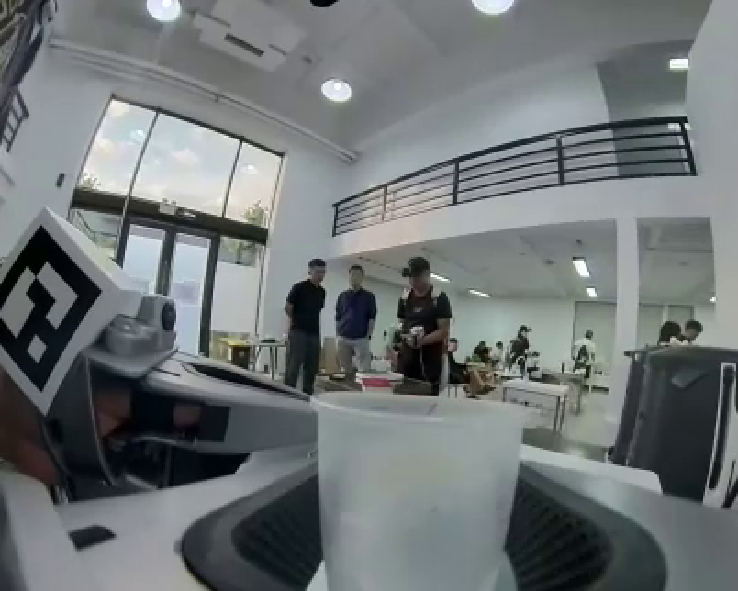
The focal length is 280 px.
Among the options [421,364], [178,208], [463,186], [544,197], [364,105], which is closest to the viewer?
[421,364]

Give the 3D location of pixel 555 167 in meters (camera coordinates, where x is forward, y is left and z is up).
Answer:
(2.825, -2.225, 1.658)

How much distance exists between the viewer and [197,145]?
15.045 ft

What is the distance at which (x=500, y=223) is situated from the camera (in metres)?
3.177

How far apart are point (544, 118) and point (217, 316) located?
20.078 feet

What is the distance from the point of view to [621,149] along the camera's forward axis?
219.9 cm

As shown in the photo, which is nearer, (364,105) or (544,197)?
(544,197)

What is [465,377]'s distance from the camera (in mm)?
4834

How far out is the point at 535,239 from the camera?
344.2 centimetres

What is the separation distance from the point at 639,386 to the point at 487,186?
10.253ft

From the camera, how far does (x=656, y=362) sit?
830 mm

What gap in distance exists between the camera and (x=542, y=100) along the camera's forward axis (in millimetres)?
3031

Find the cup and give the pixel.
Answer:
(417,525)

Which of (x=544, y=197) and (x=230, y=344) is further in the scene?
(x=230, y=344)

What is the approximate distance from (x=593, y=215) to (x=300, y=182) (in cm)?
534.1

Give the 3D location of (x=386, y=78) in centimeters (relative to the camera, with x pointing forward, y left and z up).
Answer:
(435.0, -17.7, 389.4)

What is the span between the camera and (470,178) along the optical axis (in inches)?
147.14

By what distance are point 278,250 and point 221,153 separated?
2.198 m
